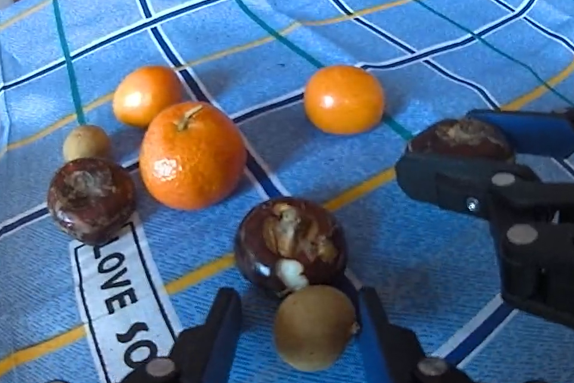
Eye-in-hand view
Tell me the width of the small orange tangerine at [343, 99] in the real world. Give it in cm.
4
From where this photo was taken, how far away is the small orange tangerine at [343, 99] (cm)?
17
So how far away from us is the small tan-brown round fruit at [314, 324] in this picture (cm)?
10
